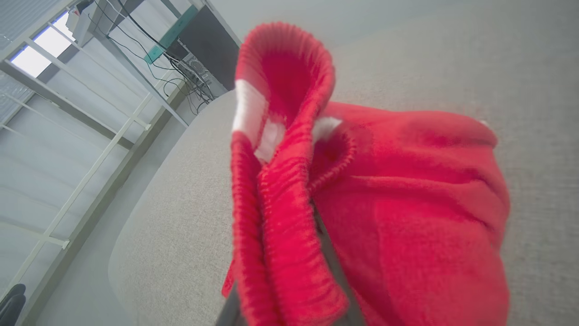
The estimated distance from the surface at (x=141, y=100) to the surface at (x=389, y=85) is one thousand seven hundred sixty millimetres.
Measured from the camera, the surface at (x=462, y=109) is one hundred eighty-one millimetres away.
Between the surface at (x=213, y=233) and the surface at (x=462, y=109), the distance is two hundred eighty-two millimetres.
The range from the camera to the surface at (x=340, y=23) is five hundred fifty-four millimetres.
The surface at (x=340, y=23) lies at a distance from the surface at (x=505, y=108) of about four hundred ninety-nine millimetres.
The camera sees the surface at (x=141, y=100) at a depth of one thousand five hundred forty millimetres.
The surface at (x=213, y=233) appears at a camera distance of two hundred sixty-nine millimetres.
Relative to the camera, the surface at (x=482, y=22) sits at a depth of two hundred thirty-three millimetres.
